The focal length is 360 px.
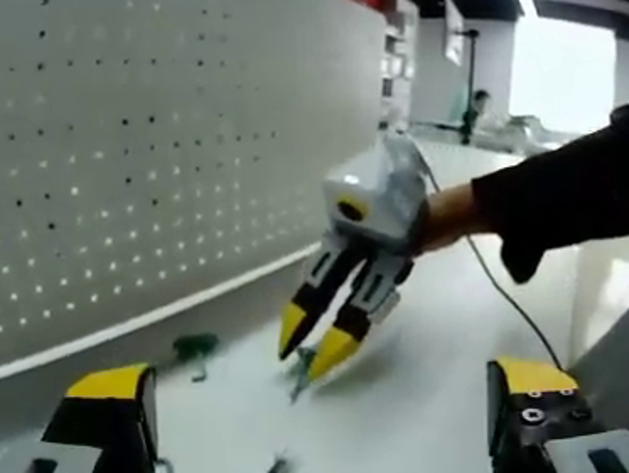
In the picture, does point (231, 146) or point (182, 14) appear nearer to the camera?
point (182, 14)

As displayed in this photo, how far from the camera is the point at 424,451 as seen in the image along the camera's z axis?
22.6cm

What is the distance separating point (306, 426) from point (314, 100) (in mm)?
372

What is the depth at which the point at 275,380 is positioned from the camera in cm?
29.4

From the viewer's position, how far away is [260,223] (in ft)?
1.433

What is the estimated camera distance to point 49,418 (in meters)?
0.203

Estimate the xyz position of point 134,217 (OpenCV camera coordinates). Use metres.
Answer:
(-0.166, -0.015, 0.301)

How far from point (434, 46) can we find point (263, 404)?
550.9 centimetres

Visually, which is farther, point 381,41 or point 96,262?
point 381,41

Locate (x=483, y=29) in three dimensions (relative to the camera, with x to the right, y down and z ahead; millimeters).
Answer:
(2474, -2943, 4157)

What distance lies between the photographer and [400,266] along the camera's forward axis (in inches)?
11.30

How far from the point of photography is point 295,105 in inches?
16.43

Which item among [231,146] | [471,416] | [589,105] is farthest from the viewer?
[589,105]

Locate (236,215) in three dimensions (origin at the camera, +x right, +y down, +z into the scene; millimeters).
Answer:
(-88, -23, 402)

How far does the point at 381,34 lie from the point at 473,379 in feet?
1.665

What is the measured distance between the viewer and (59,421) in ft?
0.211

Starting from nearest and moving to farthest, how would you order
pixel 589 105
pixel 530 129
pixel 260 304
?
1. pixel 260 304
2. pixel 530 129
3. pixel 589 105

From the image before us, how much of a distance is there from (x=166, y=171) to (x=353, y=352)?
9.08 inches

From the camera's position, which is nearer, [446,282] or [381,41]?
[446,282]

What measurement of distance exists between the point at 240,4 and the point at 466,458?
455mm

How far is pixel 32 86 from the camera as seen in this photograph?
189 mm

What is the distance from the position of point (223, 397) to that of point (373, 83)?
489 millimetres

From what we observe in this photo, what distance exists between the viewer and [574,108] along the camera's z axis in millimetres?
3723
